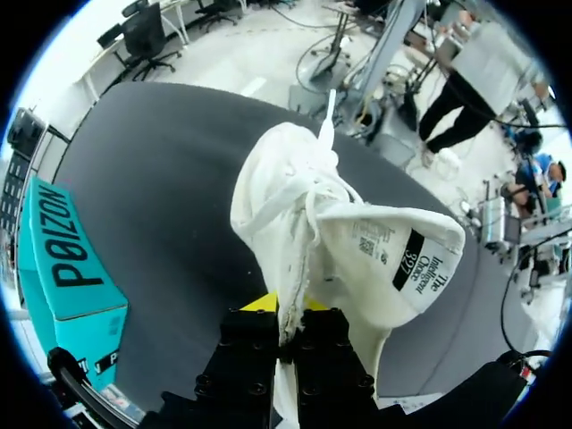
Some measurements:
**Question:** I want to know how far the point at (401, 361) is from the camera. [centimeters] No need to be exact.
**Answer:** 20 centimetres.

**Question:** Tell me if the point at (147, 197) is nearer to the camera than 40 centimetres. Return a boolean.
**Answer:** True

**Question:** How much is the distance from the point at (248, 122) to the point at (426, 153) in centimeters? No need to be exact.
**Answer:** 150 centimetres.

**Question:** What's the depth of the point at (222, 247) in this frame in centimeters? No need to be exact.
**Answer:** 23 centimetres.

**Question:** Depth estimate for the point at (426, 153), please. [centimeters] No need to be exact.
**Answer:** 113 centimetres.

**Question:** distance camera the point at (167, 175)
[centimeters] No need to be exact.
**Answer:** 25 centimetres.

